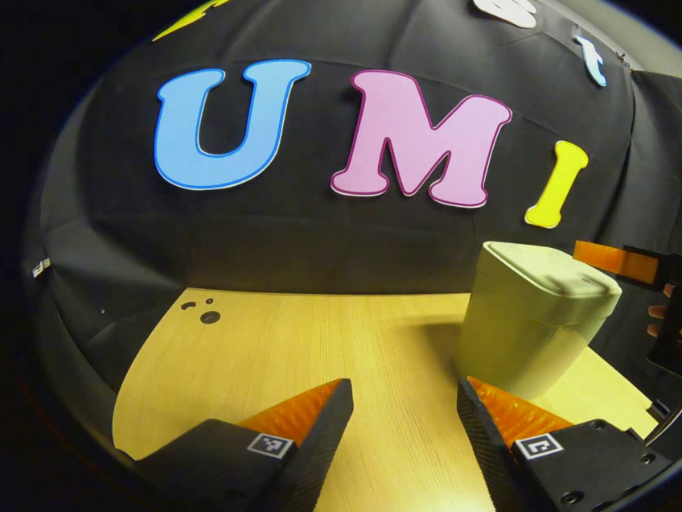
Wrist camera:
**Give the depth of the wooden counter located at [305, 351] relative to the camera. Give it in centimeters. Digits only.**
49.9

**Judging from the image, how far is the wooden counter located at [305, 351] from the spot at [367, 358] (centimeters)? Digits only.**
12.9

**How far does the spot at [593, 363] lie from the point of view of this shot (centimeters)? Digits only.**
36.6

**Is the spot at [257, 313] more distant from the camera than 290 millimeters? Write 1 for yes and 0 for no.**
1

